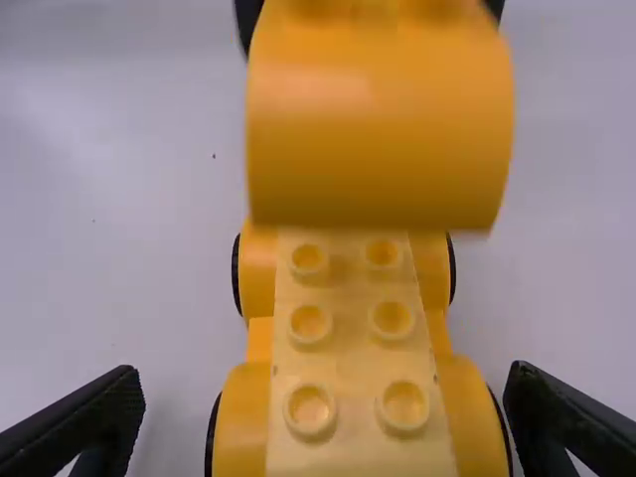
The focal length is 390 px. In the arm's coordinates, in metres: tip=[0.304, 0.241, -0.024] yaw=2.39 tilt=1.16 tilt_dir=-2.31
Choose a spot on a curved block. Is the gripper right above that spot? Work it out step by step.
Curved block: at (378, 139)
Going straight down, the gripper lands at: (322, 385)
Error right in the picture ≈ 0.009 m
Error up in the picture ≈ 0.005 m
Picture right, in the arm's axes = (cos(yaw), sin(yaw)) = (cos(2.39), sin(2.39)) = (-0.731, 0.683)
Picture up, in the arm's axes = (-sin(yaw), cos(yaw)) = (-0.683, -0.731)
Move = error right · picture right + error up · picture up = 0.009 · (-0.731, 0.683) + 0.005 · (-0.683, -0.731) = (-0.010, 0.002) m
Target = tip + move = (0.304, 0.241) + (-0.010, 0.002) = (0.294, 0.243) m
Distance to move = √((-0.010)² + 0.002²) = 0.010 m
Lined up (within 0.02 m)? 0.010 < 0.02, so yes
